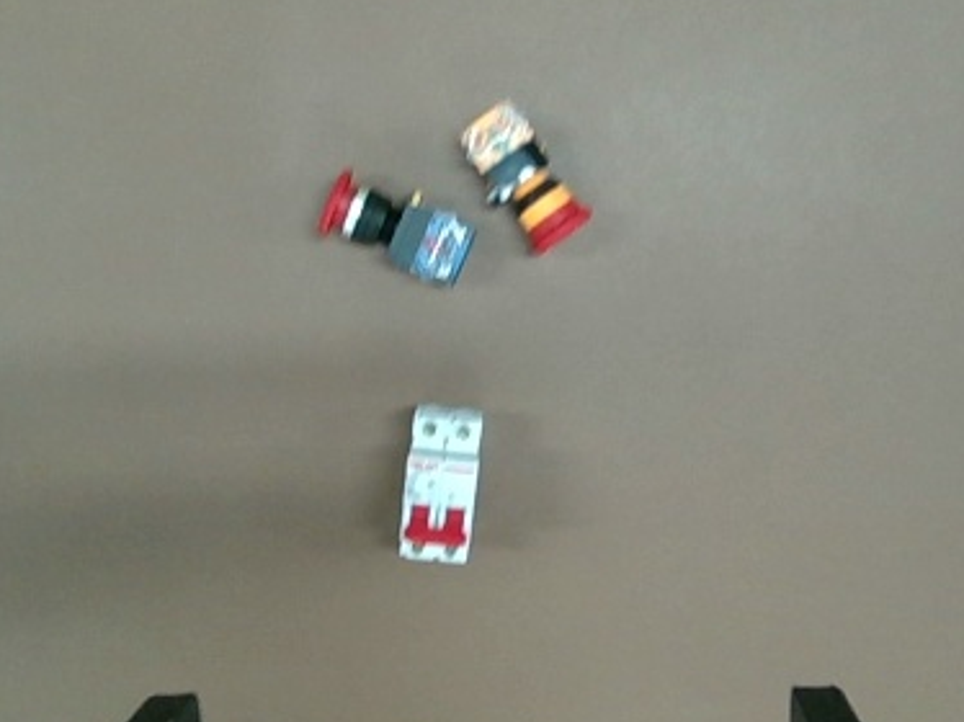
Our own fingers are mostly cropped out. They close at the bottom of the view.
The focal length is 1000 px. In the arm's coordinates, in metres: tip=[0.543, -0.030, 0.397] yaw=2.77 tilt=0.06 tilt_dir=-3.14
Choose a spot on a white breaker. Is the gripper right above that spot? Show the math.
White breaker: at (439, 493)
Where the gripper would land: (496, 384)
Error right in the image: about -0.030 m
Error up in the image: about -0.046 m
Image right, in the arm's axes = (cos(yaw), sin(yaw)) = (cos(2.77), sin(2.77)) = (-0.932, 0.363)
Image up, in the arm's axes = (-sin(yaw), cos(yaw)) = (-0.363, -0.932)
Move = error right * image right + error up * image up = -0.030 * (-0.932, 0.363) + (-0.046) * (-0.363, -0.932) = (0.045, 0.032) m
Target = tip + move = (0.543, -0.030) + (0.045, 0.032) = (0.588, 0.002) m
Length of the move = sqrt(0.045^2 + 0.032^2) = 0.055 m
Lined up (within 0.02 m)? 0.055 >= 0.02, so no
